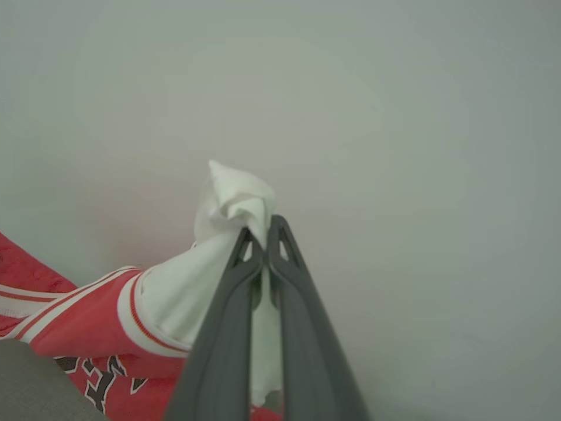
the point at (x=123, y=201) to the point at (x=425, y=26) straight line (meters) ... 0.353
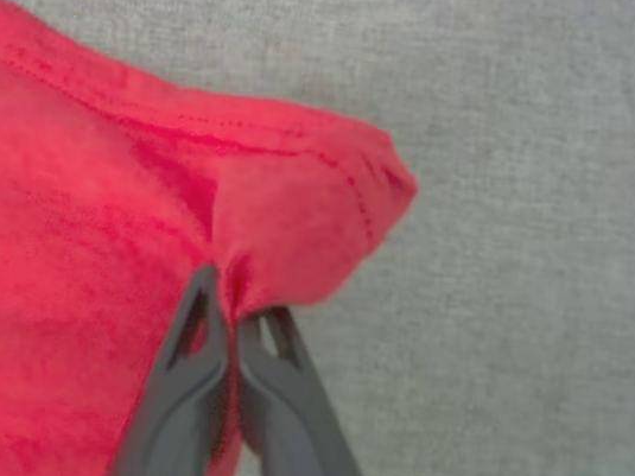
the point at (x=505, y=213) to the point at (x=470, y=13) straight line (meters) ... 0.062
